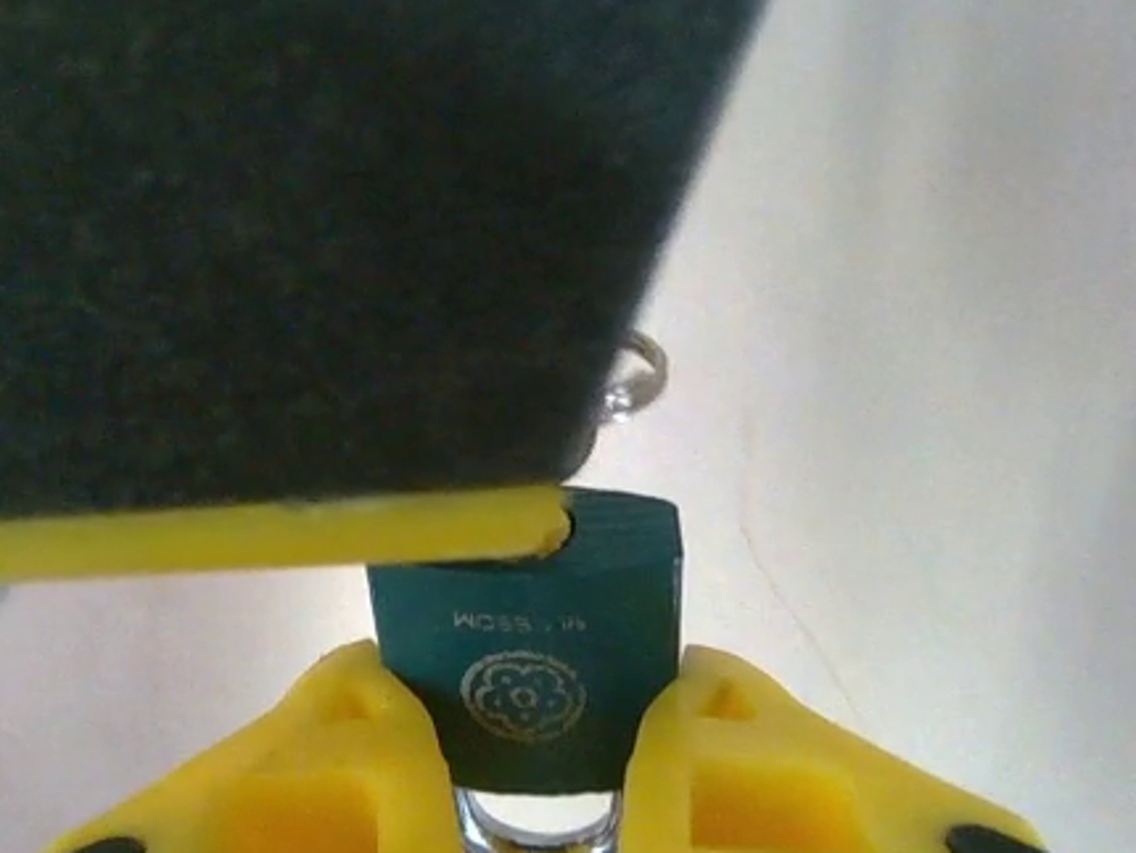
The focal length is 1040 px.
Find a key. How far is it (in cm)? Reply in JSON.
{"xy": [529, 661], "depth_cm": 8.0}
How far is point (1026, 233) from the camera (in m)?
0.150
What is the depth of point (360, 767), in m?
0.072
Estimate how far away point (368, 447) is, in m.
0.045
